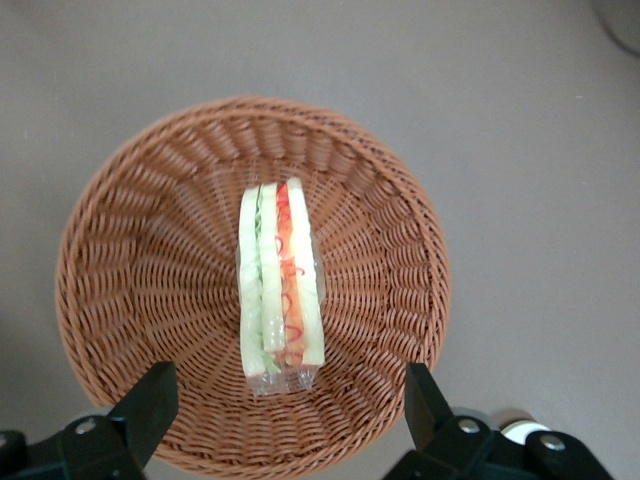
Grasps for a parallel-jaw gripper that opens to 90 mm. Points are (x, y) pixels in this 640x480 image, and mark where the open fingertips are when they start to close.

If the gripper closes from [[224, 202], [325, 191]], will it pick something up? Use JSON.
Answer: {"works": false, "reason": "off_balance"}

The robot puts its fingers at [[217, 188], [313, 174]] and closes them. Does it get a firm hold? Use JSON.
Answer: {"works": false, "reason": "slips"}

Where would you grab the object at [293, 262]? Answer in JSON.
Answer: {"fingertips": [[222, 290], [334, 272]]}

